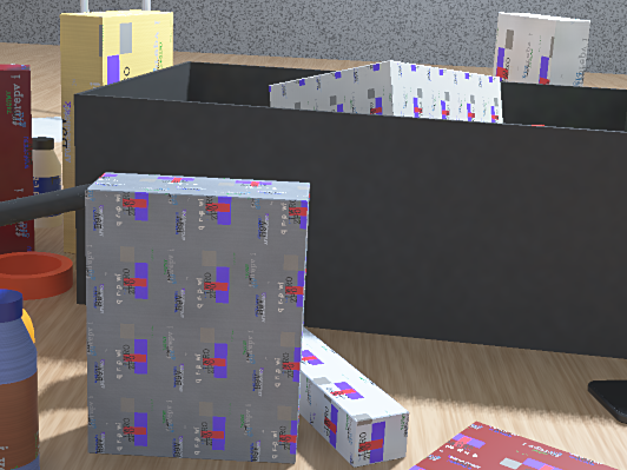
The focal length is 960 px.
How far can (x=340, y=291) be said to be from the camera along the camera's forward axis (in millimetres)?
964

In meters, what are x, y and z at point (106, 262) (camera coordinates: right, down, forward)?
(-0.143, 0.019, 0.669)

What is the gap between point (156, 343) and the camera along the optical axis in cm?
68.4

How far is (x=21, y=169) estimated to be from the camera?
1.134m

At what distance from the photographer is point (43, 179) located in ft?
4.174

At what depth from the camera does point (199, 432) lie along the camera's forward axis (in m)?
0.702

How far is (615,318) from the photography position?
92.7 cm

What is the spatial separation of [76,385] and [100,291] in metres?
0.177

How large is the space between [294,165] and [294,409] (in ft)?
1.017

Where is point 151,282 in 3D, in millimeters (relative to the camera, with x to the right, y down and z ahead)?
(-113, 33, 672)

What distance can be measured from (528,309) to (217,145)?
34.3 cm

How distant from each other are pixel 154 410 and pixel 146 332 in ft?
0.196

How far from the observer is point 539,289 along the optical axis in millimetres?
931

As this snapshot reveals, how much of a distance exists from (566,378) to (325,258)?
255mm

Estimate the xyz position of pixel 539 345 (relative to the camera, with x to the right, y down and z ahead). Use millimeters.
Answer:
(221, 108, 946)

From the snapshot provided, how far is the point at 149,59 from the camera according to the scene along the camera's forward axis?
122.5cm

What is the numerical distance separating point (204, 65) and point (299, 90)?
12.26 inches

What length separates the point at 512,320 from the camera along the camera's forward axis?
94.3 cm
